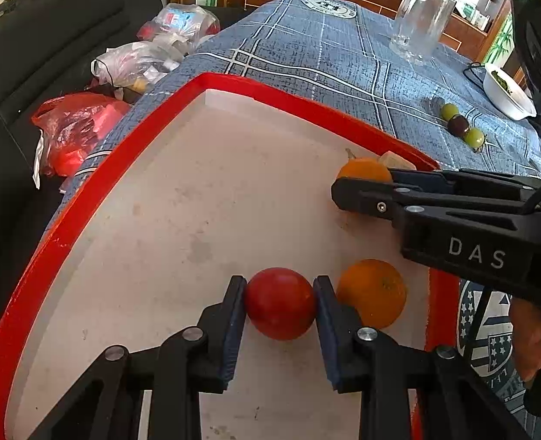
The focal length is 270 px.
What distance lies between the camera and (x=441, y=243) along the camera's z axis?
68mm

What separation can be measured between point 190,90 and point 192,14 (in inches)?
30.41

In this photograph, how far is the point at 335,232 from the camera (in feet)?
0.506

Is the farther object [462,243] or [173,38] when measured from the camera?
[173,38]

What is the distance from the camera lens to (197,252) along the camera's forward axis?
133 mm

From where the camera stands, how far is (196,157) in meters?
0.164

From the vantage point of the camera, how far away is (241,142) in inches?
6.98

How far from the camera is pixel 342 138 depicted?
187mm

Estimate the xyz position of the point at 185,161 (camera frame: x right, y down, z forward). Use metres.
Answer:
(-0.054, -0.037, 0.160)

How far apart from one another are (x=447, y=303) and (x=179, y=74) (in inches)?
10.50

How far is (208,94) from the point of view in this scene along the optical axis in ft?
0.607

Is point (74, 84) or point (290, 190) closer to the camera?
point (290, 190)

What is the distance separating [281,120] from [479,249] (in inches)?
6.41

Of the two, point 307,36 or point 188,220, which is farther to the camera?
point 307,36

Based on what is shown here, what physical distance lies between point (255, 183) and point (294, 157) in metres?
0.038

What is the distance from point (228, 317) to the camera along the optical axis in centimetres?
8.6

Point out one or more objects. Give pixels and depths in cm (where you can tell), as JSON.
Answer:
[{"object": "red tomato", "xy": [281, 303], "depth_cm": 9.9}, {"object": "red-rimmed tray", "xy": [33, 260]}]

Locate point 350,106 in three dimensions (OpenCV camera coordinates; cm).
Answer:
(7.7, -11.1, 23.5)
